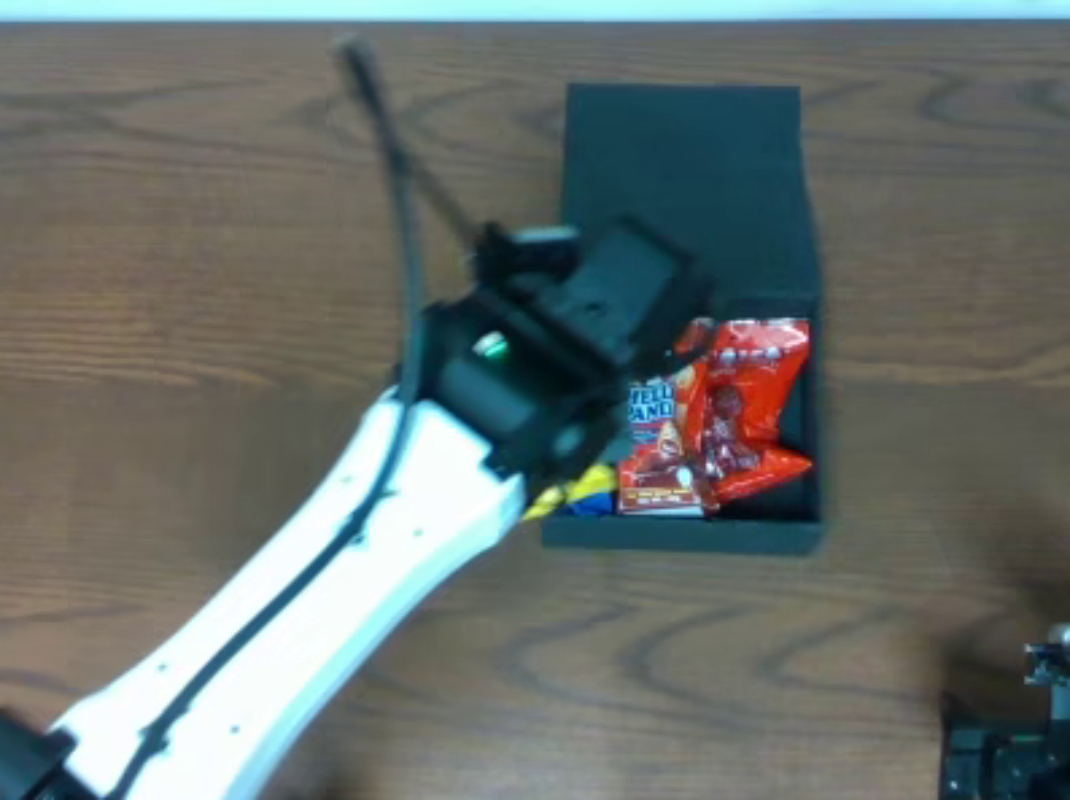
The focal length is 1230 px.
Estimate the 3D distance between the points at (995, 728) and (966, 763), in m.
0.03
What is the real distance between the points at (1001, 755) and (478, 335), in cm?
41.4
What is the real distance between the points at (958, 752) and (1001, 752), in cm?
3.0
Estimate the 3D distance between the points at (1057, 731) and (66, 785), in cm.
52.9
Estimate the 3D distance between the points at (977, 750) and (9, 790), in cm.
53.1
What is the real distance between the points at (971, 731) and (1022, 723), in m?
0.03
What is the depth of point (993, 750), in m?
0.70
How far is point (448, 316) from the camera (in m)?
0.48
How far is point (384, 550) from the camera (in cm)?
44.5
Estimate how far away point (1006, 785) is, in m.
0.71
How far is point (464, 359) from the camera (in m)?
0.48
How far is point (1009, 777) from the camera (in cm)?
70.5
